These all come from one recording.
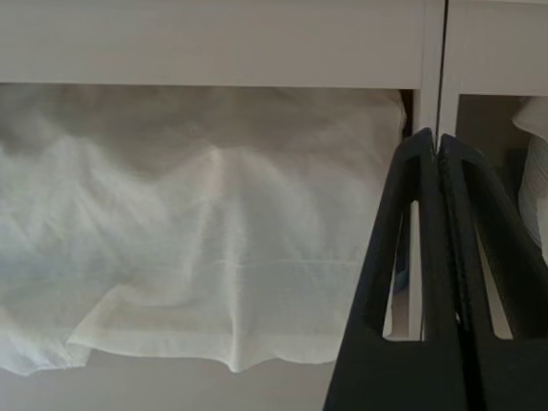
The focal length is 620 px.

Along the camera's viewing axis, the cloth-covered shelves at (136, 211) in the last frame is 80.1 cm out.
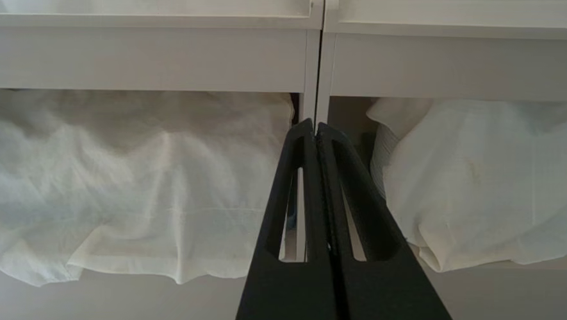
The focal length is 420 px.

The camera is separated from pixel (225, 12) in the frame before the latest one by 48.6 cm.
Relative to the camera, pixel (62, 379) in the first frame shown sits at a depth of 97.0 cm.
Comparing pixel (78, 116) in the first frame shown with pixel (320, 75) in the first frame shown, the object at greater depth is pixel (78, 116) in the first frame shown.
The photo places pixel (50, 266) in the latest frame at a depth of 80.5 cm.
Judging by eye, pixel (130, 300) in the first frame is 85.8 cm from the camera.
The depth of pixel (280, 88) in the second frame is 52.5 cm.
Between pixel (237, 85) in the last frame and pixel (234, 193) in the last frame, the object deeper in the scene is pixel (234, 193) in the last frame.
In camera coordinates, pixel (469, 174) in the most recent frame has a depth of 73.5 cm.
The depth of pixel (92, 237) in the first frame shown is 84.5 cm.
